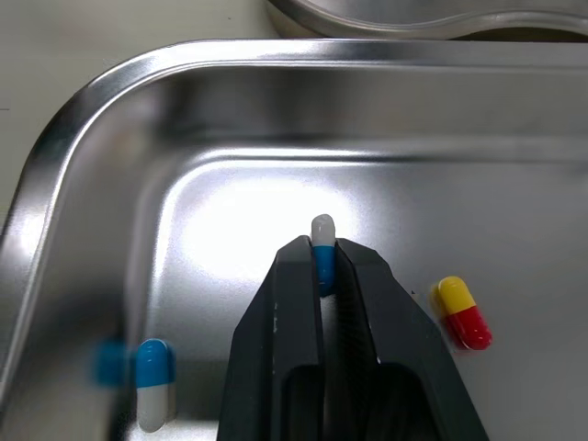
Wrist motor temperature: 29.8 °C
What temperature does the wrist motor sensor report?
The wrist motor sensor reports 29.8 °C.
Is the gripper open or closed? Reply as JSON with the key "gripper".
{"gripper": "closed"}
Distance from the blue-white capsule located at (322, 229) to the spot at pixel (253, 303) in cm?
3.7
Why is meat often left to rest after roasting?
Resting lets the juices settle back through the meat, so less runs out when it is carved.
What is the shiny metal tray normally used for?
It is normally used for holding or carrying small items.
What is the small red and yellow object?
It is a capsule, the kind used for medicine.
